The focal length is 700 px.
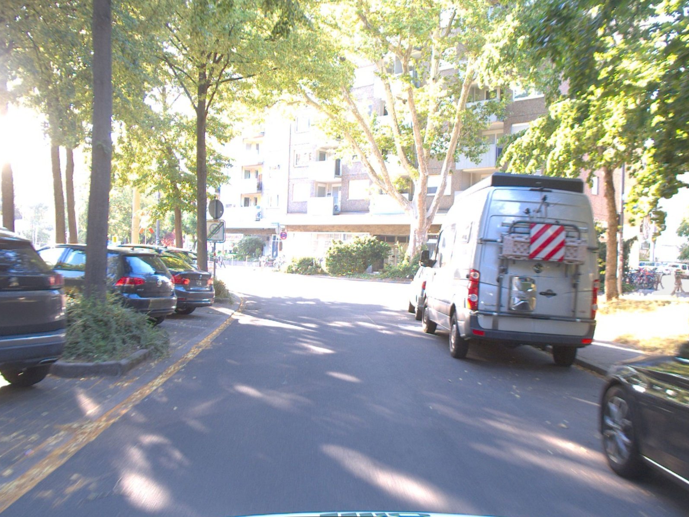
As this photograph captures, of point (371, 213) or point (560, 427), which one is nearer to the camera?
point (560, 427)

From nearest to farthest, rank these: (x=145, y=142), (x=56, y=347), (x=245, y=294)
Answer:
1. (x=56, y=347)
2. (x=245, y=294)
3. (x=145, y=142)

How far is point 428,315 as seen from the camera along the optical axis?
14.9 m

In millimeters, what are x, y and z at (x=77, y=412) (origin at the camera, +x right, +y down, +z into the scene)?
(-2541, 1398, 6607)

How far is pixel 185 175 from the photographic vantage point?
3051 cm

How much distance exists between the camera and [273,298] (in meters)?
23.5

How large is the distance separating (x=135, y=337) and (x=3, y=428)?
4.17 meters

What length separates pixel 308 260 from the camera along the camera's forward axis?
46558 millimetres

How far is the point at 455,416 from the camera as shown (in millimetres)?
6847

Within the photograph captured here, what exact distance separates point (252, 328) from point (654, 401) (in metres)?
10.5

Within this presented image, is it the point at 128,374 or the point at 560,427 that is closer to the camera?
the point at 560,427

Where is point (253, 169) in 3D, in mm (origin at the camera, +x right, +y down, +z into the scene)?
(-9797, -9111, 74698)

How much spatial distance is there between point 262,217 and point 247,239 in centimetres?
762

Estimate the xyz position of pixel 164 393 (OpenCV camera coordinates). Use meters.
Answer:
(-1.98, 1.41, 7.65)

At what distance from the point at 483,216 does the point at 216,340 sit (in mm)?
5178

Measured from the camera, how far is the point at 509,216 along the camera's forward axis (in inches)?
402

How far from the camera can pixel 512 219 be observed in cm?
1023

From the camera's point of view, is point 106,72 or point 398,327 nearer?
point 106,72

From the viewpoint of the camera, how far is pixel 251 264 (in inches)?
2448

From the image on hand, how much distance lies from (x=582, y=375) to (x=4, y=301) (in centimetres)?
759

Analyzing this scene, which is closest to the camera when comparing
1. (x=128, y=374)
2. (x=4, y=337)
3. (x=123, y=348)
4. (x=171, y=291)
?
(x=4, y=337)

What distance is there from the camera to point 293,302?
21853mm

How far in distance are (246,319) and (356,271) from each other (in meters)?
26.3
